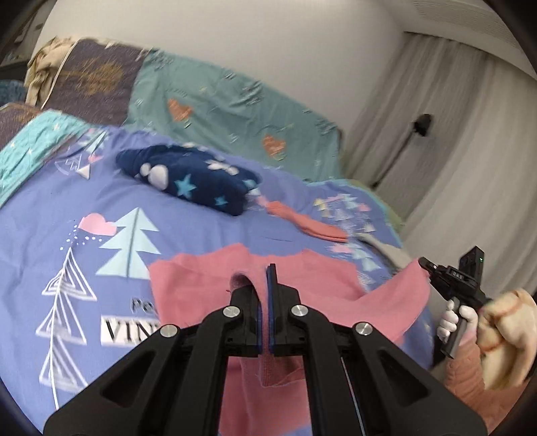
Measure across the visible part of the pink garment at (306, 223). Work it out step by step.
Real span ~ 31.8 cm
Endpoints: (263, 205), (347, 241)
Span in the image = sqrt((347 - 263)**2 + (241 - 205)**2) = 91 px
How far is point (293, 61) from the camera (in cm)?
110.2
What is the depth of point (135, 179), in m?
0.450
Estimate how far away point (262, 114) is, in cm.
110.0
